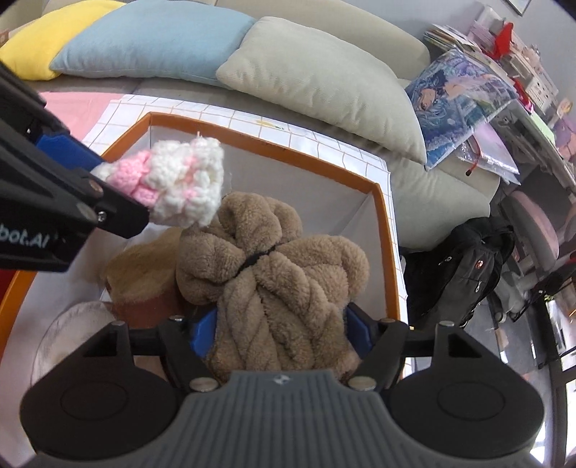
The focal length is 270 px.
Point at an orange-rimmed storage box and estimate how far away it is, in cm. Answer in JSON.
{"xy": [337, 202], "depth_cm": 24.2}
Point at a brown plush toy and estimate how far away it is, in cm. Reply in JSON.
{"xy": [283, 289], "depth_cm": 11.1}
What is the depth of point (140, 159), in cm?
10.7
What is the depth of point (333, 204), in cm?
24.5
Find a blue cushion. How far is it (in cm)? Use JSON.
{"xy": [457, 95], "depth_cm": 49.3}
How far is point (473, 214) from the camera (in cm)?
64.3
